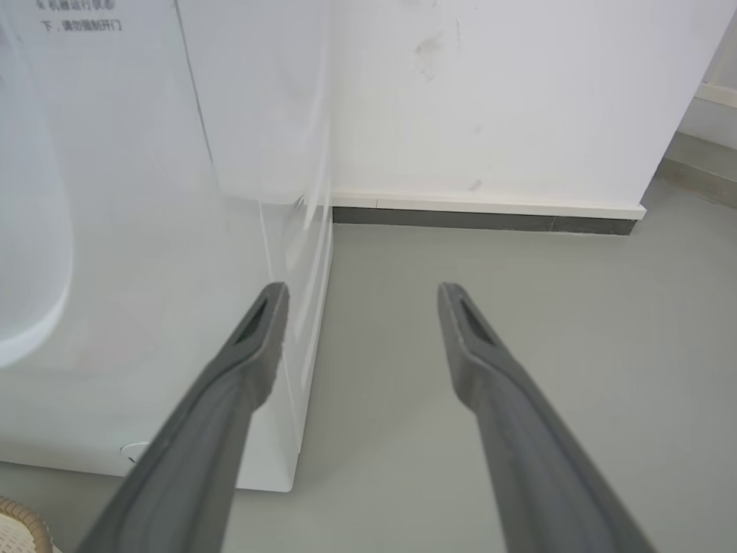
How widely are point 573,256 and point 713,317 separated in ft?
0.854

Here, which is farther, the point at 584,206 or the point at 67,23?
the point at 584,206

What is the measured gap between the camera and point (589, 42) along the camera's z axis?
2.105 feet

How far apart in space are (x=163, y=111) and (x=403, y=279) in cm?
62.6

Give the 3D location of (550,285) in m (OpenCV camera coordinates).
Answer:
(0.354, 0.017, 0.743)

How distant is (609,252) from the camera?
0.829 meters

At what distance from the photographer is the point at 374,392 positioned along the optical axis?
55.9 cm

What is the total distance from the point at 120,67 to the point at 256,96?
0.311 feet

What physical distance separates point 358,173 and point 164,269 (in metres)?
0.651

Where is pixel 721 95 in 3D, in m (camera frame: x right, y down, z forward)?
(1.029, -0.527, 1.075)

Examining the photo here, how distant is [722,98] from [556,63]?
82.5 centimetres

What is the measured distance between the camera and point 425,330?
25.59 inches

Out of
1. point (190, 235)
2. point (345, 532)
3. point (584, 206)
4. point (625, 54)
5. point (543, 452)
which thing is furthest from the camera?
point (584, 206)

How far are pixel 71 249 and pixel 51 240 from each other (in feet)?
0.111

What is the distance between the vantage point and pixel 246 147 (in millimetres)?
210

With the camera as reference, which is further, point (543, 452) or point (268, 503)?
point (268, 503)

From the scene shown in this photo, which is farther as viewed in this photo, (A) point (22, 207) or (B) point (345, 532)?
(B) point (345, 532)

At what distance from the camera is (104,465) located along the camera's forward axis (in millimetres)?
400

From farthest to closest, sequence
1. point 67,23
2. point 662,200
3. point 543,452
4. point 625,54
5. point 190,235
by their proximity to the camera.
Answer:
point 662,200 → point 625,54 → point 190,235 → point 67,23 → point 543,452

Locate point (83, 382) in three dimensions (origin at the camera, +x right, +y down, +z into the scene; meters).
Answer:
(-0.224, 0.084, 0.285)

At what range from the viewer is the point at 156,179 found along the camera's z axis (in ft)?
0.545

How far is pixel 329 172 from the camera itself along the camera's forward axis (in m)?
0.731

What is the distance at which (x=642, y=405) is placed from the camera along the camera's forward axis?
54.8 centimetres
